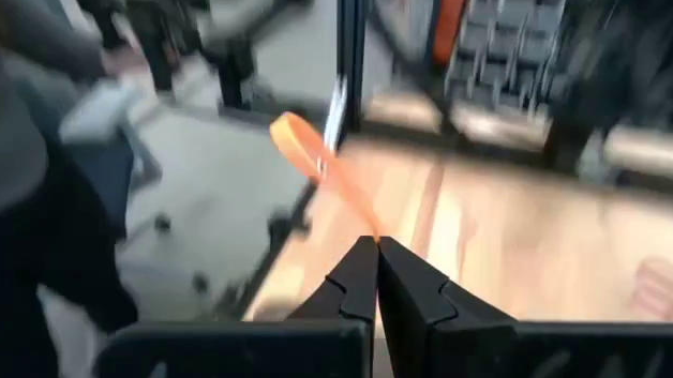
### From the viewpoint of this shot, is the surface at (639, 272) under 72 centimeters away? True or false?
true

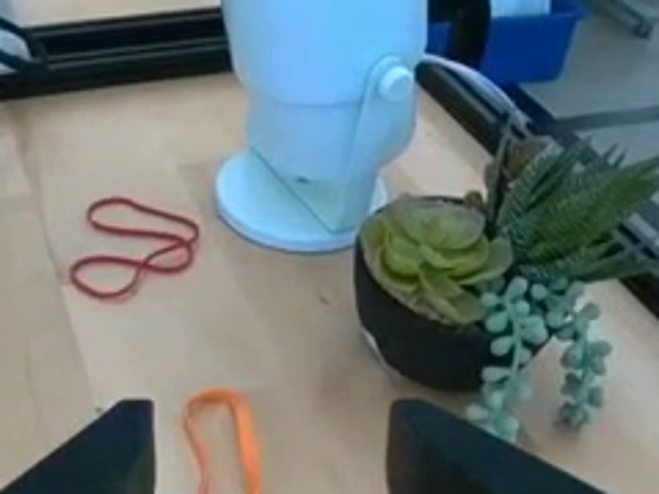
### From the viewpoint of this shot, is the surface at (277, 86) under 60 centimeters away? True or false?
true

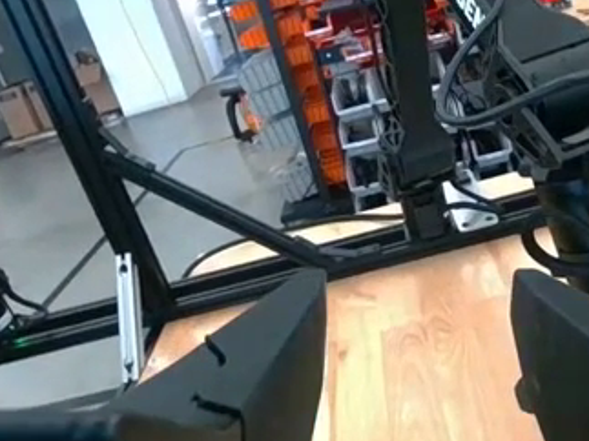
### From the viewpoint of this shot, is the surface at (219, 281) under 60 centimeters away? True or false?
false

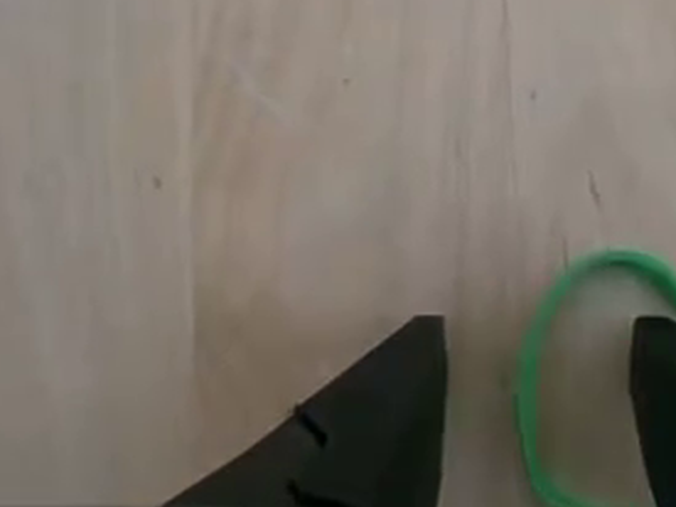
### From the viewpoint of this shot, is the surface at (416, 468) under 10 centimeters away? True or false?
true

